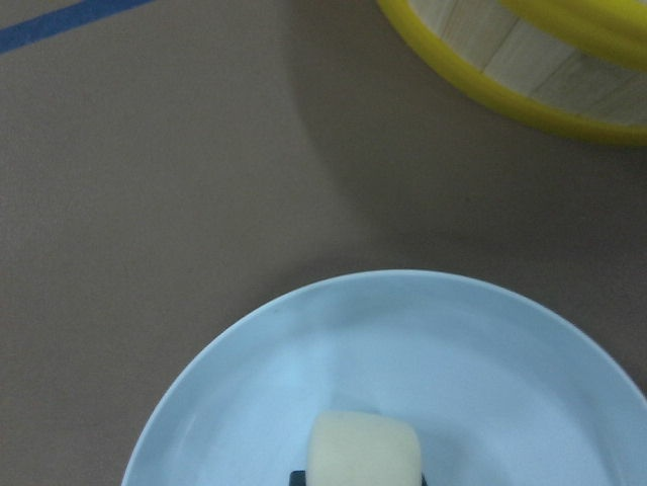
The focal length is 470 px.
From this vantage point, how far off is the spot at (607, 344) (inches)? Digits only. 7
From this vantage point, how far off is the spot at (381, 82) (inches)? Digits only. 7
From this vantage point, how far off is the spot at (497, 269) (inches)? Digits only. 7
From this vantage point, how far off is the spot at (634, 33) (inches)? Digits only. 4
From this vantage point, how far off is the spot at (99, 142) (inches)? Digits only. 7
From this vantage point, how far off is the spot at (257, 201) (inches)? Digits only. 7
